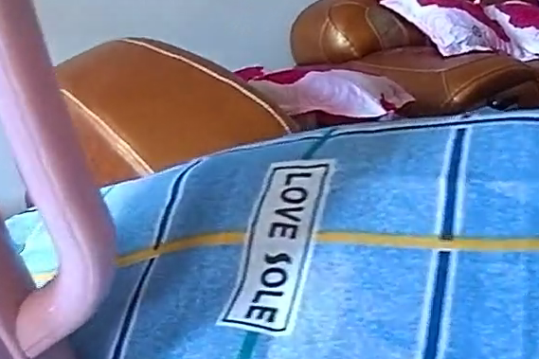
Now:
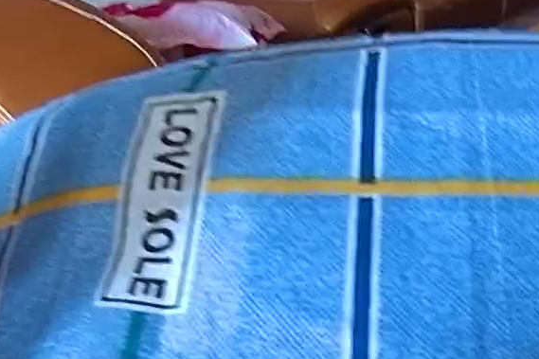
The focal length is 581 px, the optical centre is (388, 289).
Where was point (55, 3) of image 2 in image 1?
[192, 65]
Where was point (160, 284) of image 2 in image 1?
[272, 312]
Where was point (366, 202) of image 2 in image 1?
[444, 255]
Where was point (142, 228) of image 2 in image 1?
[261, 267]
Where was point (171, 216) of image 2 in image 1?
[286, 259]
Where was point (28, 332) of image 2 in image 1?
[160, 342]
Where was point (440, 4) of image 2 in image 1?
out of view
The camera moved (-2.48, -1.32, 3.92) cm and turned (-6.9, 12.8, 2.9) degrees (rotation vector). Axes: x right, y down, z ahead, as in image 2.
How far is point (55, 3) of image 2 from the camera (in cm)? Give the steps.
In image 1: (192, 65)
Lens distortion: too large to triangulate
Estimated depth ≈ 75.8 cm
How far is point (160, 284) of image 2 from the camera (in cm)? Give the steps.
In image 1: (272, 312)
Lens distortion: too large to triangulate
Estimated depth ≈ 19.1 cm
